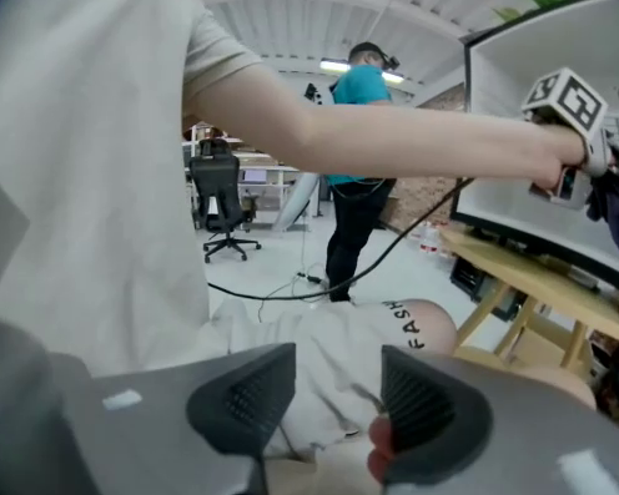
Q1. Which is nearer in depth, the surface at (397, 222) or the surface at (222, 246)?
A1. the surface at (222, 246)

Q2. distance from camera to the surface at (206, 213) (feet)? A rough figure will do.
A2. 6 feet

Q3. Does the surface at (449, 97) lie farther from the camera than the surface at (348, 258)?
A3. yes

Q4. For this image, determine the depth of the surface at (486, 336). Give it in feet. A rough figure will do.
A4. 3 feet

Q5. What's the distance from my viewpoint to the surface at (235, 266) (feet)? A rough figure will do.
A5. 6 feet

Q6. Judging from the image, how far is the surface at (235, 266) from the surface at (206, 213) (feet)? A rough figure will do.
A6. 2 feet

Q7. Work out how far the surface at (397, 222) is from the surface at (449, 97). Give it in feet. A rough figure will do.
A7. 8 feet

